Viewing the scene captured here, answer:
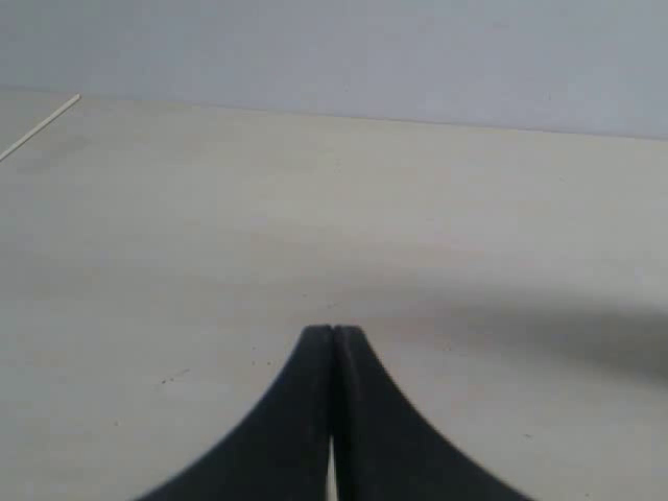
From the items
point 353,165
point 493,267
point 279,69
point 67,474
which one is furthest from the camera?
point 279,69

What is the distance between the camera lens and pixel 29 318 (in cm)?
36.6

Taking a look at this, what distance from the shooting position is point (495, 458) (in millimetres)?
293

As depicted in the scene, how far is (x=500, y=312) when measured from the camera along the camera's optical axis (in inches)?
15.37

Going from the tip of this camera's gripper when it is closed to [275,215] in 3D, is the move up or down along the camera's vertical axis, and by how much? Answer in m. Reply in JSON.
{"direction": "up", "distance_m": 0.043}

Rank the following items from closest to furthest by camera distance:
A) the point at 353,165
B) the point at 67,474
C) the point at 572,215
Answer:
the point at 67,474 < the point at 572,215 < the point at 353,165

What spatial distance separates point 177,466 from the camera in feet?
0.928

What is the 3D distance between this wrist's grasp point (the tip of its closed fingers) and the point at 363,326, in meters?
0.257

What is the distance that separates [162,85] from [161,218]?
9.71 inches

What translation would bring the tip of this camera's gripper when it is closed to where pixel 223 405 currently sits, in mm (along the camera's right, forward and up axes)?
(-68, 195, -77)

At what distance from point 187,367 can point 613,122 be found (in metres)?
0.590

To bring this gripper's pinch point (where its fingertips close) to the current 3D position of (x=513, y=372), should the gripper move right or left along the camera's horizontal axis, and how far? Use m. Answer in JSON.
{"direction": "right", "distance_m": 0.119}

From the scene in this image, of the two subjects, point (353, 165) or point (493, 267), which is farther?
point (353, 165)

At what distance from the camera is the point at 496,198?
0.526 m

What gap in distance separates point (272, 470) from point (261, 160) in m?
0.520

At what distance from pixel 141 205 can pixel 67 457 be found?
0.253m

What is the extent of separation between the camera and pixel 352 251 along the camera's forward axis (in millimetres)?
446

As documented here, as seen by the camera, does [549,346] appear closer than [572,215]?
Yes

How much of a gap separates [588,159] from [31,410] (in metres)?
0.593

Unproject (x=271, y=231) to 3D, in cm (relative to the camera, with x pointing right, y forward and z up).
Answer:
(-5.5, 46.5, -0.3)

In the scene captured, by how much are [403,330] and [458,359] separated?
0.043 m

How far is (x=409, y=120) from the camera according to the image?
665 mm

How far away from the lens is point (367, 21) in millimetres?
590

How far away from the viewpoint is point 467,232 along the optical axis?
476 mm

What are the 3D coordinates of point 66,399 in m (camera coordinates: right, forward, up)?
(-0.161, 0.314, -0.104)

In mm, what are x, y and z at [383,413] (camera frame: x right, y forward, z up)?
(8, 80, -29)
